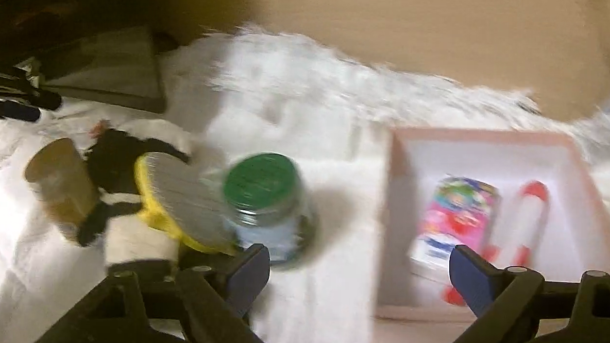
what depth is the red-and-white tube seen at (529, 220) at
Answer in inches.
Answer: 12.3 in
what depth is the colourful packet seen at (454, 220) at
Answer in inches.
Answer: 12.2 in
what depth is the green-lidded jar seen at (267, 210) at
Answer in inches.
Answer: 10.4 in
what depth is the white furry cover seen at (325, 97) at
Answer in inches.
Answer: 15.2 in
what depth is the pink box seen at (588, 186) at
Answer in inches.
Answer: 11.3 in
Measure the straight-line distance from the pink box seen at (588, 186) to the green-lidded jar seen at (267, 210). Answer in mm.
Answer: 282 mm
